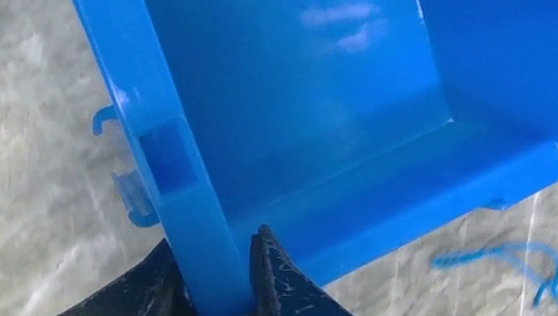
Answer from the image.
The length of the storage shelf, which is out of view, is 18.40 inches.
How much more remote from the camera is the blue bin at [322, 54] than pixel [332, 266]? It's 47 mm deeper.
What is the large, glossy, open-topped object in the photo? A plastic bin
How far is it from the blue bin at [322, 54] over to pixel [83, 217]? roughly 112 mm
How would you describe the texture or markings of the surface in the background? The surface is mottled, with pale streaks across it.
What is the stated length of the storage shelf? The storage shelf is stated to be 18.40 inches long.
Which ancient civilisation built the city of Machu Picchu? The Inca civilisation
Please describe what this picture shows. A glossy blue plastic bin rests on a mottled grey surface, with dark gripper fingers at the bottom edge of the view and a blue mark at the lower right.
